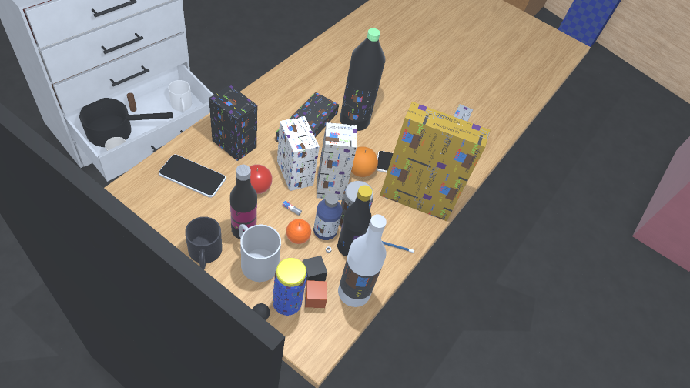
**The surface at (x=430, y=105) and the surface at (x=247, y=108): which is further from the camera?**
The surface at (x=430, y=105)

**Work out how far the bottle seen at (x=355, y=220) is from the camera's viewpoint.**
1.23 meters

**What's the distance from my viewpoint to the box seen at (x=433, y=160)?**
1.30 meters

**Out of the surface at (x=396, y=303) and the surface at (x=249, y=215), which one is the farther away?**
The surface at (x=396, y=303)

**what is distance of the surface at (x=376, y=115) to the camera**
1.64 meters

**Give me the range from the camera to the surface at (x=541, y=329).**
2.11 meters

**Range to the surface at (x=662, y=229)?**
2.32 meters

